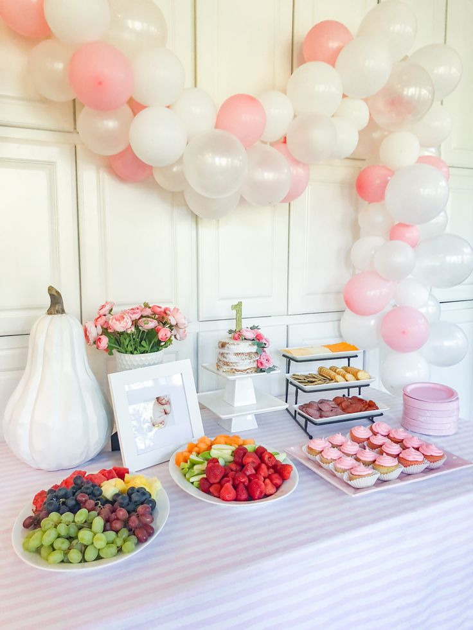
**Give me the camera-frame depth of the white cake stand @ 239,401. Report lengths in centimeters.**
Approximately 185.5 cm.

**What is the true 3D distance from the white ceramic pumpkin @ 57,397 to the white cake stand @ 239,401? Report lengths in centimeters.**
Approximately 53.0 cm.

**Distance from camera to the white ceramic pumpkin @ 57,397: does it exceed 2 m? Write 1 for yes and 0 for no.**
0

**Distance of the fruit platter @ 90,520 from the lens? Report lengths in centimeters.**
Approximately 128.8 cm.

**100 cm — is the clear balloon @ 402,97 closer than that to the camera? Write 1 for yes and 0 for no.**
0

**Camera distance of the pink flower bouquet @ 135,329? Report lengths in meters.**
Approximately 1.718 m.

